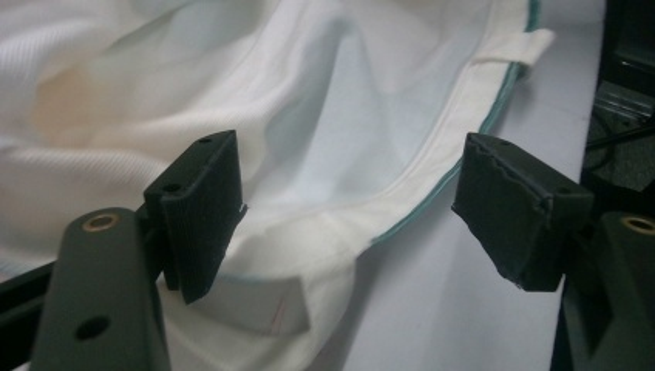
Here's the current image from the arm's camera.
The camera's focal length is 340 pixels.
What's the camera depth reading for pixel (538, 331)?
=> 0.143 meters.
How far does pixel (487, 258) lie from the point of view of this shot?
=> 0.158 meters.
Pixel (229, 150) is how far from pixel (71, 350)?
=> 0.060 meters.
